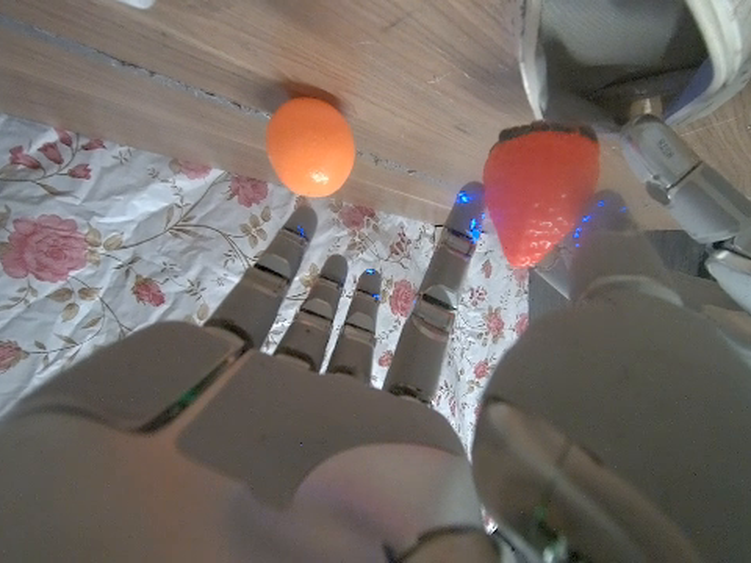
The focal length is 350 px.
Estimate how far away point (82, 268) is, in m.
0.461
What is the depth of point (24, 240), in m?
0.421
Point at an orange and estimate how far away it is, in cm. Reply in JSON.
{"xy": [310, 139], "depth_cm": 26.9}
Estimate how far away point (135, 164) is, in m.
0.484
